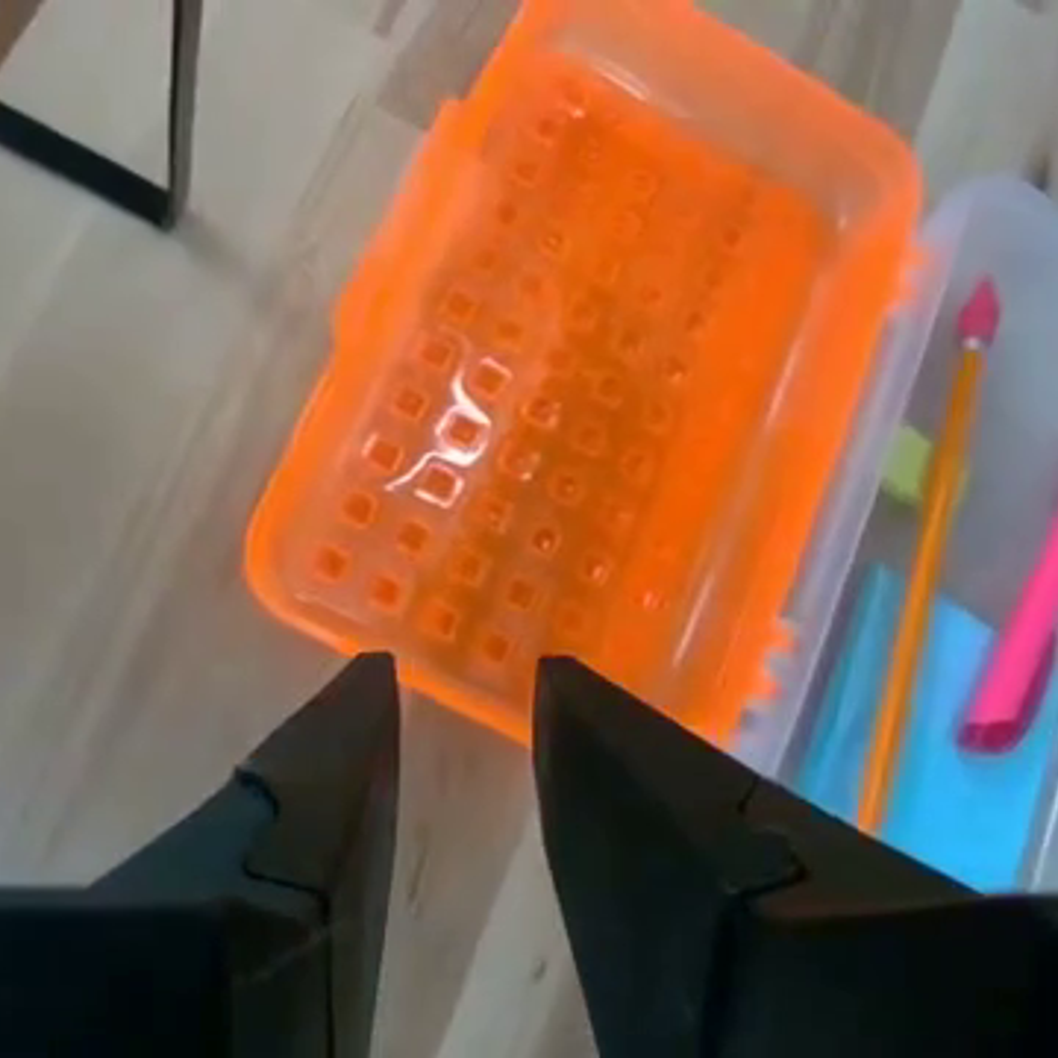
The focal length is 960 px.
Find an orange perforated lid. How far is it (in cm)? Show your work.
Position in the image: (580, 383)
Endpoints: (354, 267), (834, 468)
Size in the image = sqrt((834 - 354)^2 + (468 - 267)^2) = 520 px
Actual size ≈ 14.6 cm
Distance = focal length * actual size / size in the image = 960 * 14.6 / 520 = 27.0 cm
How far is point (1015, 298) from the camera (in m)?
0.31
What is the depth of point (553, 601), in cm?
27.1
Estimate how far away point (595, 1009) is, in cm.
8.8
